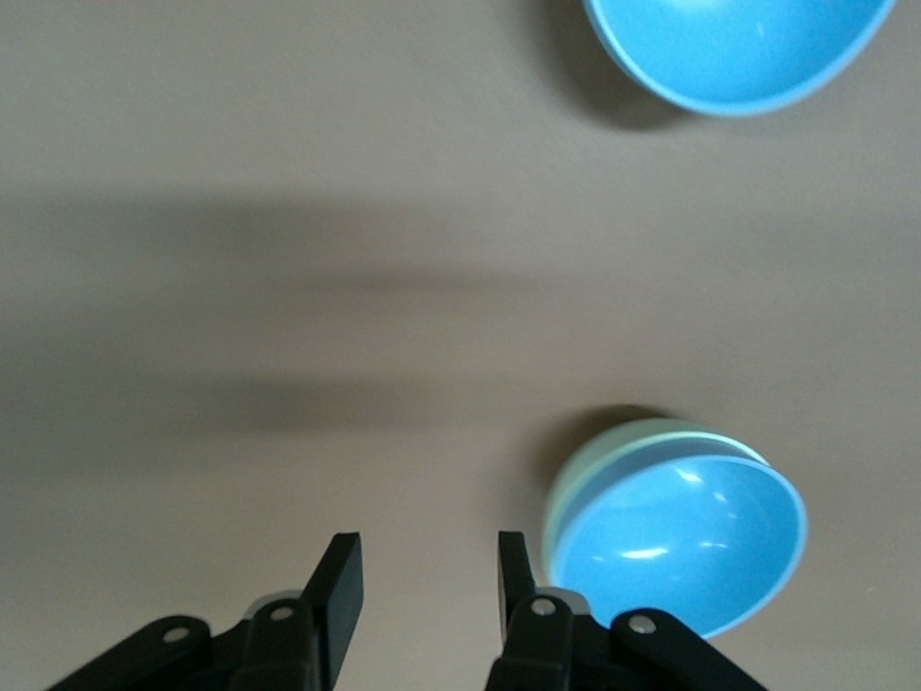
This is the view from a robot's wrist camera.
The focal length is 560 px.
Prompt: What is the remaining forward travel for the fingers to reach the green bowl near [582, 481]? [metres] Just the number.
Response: 0.130

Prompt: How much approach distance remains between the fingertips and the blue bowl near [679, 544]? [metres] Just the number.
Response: 0.169

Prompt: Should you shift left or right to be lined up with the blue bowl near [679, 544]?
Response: right

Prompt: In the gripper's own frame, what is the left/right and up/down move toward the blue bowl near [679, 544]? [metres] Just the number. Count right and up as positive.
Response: [0.141, -0.071]

